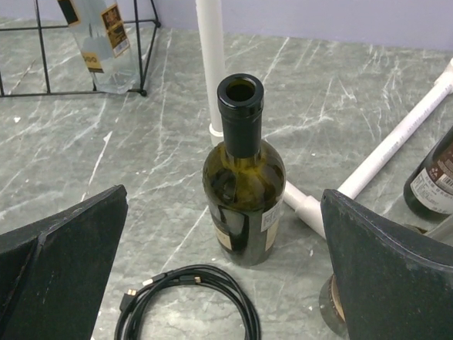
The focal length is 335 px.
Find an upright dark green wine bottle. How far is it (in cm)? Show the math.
Position in the image: (244, 193)
Edge pixels: (203, 169), (284, 169)
Size in the image = 284 - 203 = 81 px
Actual size: about 7.0 cm
Distance = focal length * actual size / size in the image = 335 * 7.0 / 81 = 29.0 cm
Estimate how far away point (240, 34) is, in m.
0.68
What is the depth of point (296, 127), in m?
0.55
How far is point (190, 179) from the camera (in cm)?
50.5
